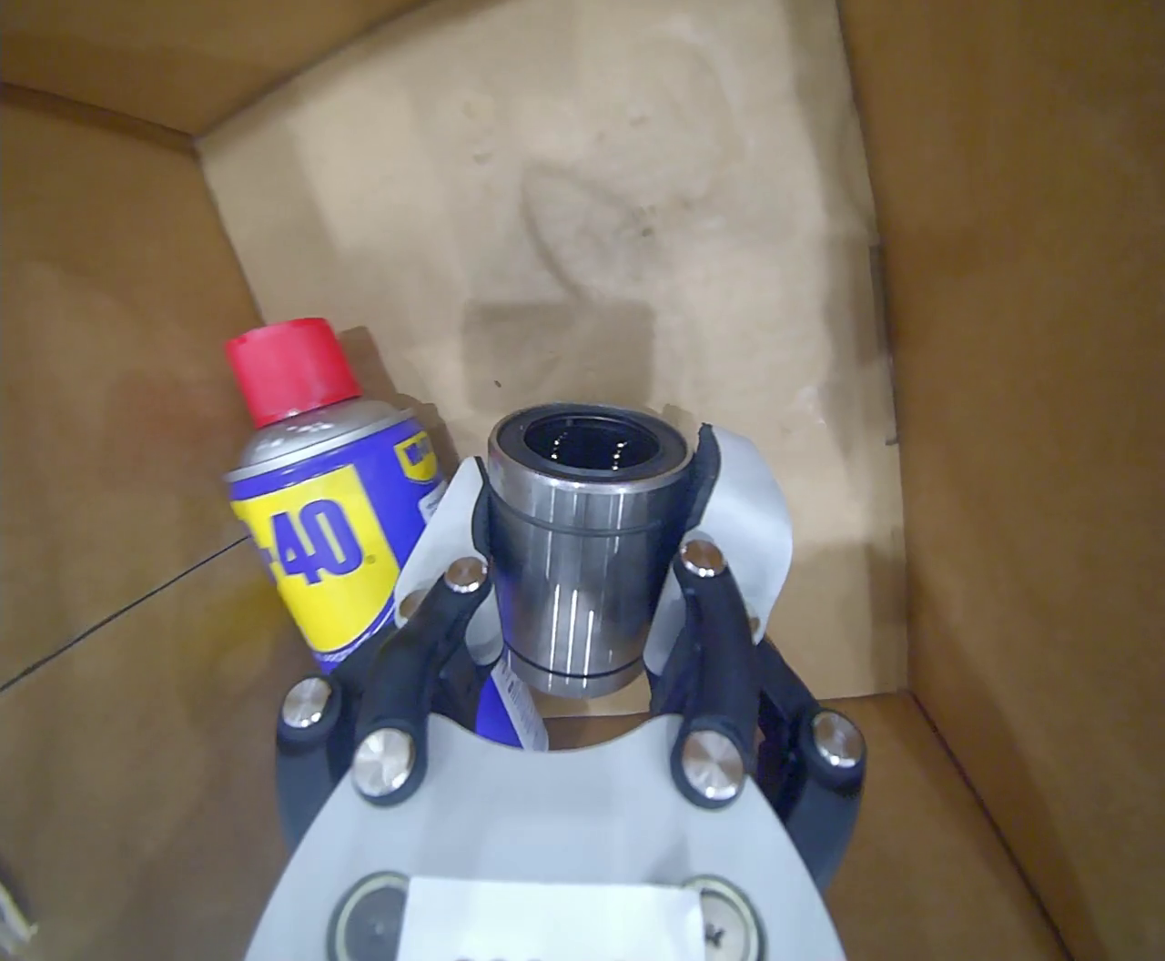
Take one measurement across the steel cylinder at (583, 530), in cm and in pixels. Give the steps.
Actual span ≈ 8.0 cm
Edges: (574, 696), (591, 405)
Span in pixels = √((591 − 574)² + (696 − 405)²) = 291 px
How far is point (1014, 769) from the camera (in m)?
0.107
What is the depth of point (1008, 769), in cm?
11.0
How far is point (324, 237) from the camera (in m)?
0.156
